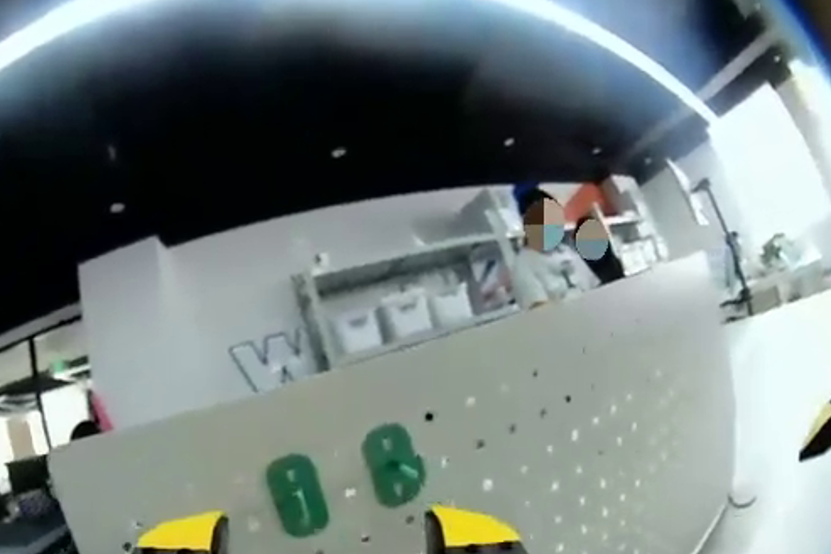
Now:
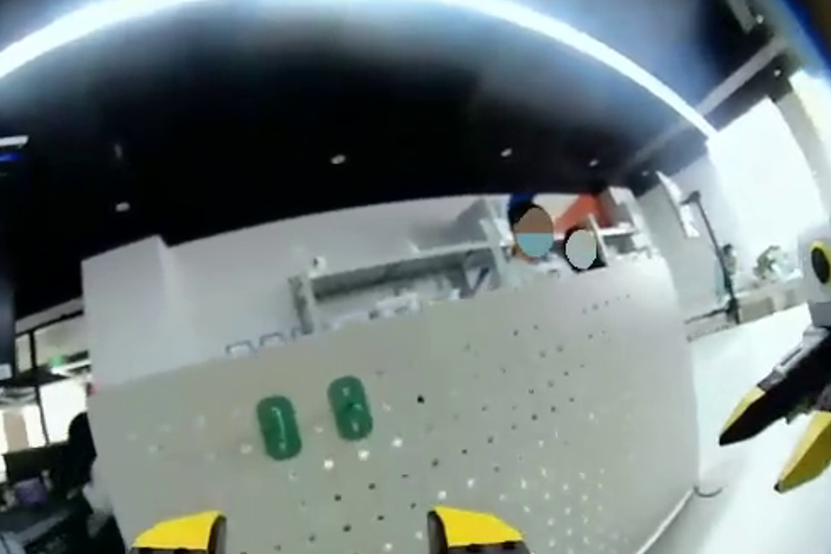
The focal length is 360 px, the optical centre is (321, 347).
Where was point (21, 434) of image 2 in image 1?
[26, 441]
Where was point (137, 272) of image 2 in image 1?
[134, 274]
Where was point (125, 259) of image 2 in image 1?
[122, 261]
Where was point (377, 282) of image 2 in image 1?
[382, 278]
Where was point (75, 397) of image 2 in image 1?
[76, 404]
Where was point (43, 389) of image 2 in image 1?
[44, 396]
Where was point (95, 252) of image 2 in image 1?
[92, 255]
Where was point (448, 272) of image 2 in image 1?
[454, 266]
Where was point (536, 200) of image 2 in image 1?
[542, 189]
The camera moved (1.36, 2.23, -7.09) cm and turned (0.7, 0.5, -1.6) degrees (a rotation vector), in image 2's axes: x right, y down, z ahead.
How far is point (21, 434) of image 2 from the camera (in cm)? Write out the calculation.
Match in image 1: (26, 441)
Lens distortion: too large to triangulate
Estimated depth: about 265.5 cm
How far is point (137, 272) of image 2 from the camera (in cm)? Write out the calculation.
Match in image 1: (134, 274)
Lens distortion: too large to triangulate
Estimated depth: about 250.0 cm
